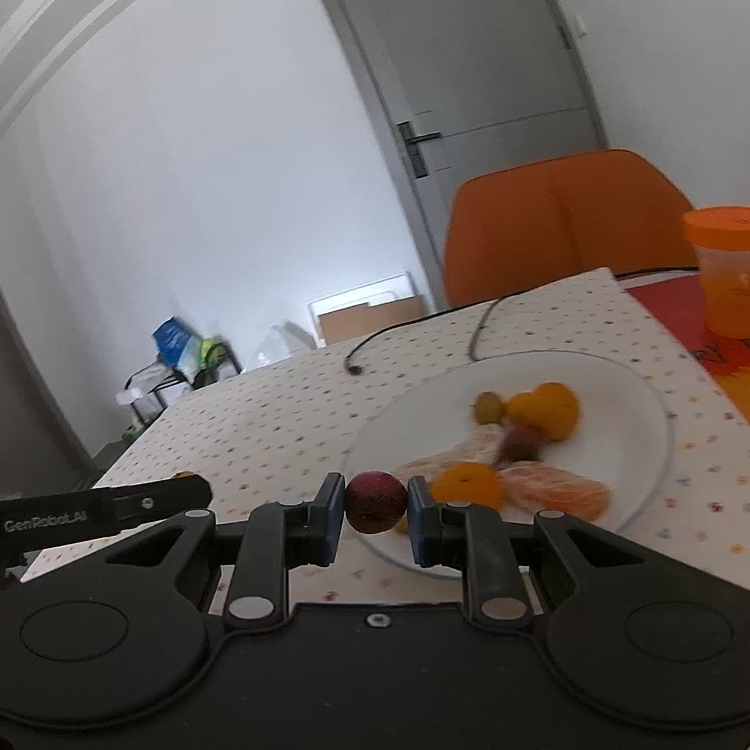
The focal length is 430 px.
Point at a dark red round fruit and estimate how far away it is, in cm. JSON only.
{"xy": [377, 502], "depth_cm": 12.2}
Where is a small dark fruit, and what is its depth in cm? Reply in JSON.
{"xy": [520, 445], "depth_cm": 26.1}
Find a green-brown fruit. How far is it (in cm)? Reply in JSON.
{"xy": [489, 407], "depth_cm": 30.5}
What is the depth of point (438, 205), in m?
1.579
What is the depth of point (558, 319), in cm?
43.9
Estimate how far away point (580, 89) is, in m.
1.252
